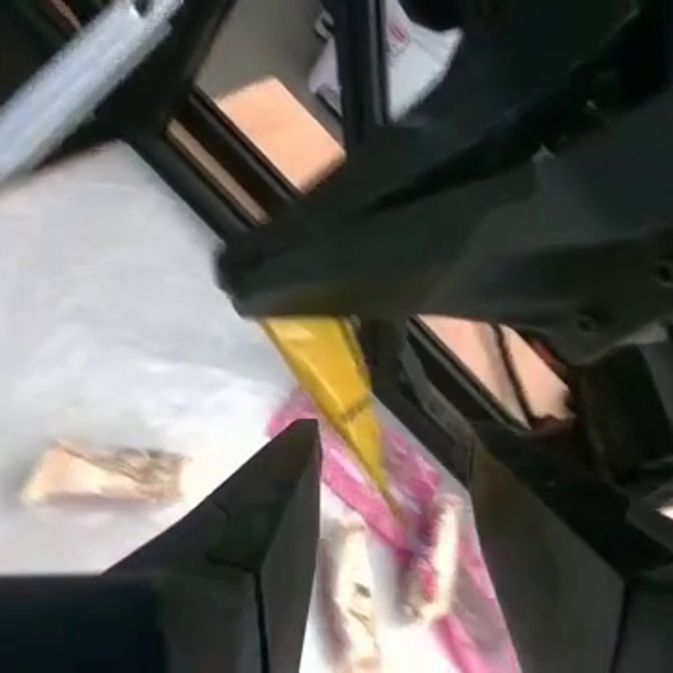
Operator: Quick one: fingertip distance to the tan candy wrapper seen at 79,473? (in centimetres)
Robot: 19.3
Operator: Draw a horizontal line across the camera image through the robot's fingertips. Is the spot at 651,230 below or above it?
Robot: above
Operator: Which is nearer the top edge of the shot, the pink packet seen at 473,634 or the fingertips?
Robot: the fingertips
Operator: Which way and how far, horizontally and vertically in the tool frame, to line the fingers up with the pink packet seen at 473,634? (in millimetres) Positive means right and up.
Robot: [+73, -237]
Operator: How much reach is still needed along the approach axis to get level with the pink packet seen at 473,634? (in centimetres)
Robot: 18.1
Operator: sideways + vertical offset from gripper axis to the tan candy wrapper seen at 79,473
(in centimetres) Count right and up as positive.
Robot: [-11.8, -8.8]
